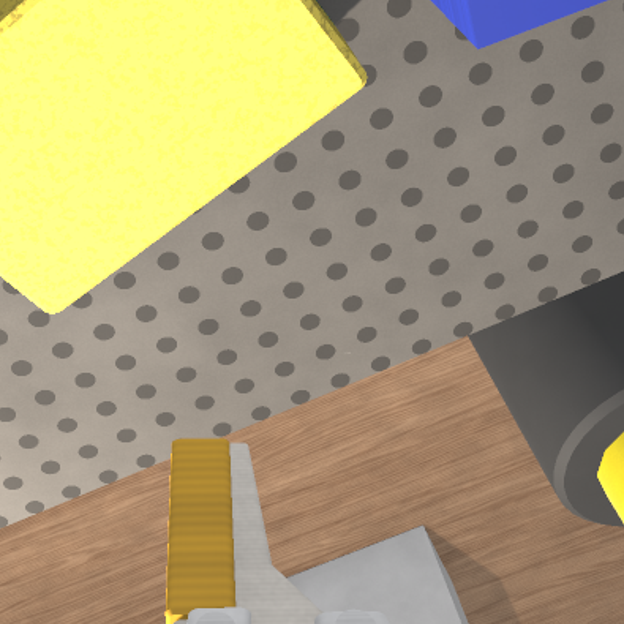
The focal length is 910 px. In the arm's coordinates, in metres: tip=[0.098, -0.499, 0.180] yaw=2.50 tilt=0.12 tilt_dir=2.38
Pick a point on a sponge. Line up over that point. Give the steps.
Sponge: at (111, 81)
Spot straight below the gripper: (60, 126)
Offset right in the picture ~ 0.014 m
Offset up in the picture ~ 0.012 m
Picture right, in the arm's axes = (cos(yaw), sin(yaw)) = (cos(2.50), sin(2.50)) = (-0.801, 0.598)
Picture up, in the arm's axes = (-sin(yaw), cos(yaw)) = (-0.598, -0.801)
Move = offset right * picture right + offset up * picture up = 0.014 * (-0.801, 0.598) + 0.012 * (-0.598, -0.801) = (-0.018, -0.001) m
New position = tip + move = (0.098, -0.499) + (-0.018, -0.001) = (0.080, -0.500) m
Length of the move = sqrt((-0.018)**2 + (-0.001)**2) = 0.018 m
Lined up before the move (within 0.02 m)? 0.018 < 0.02, so yes
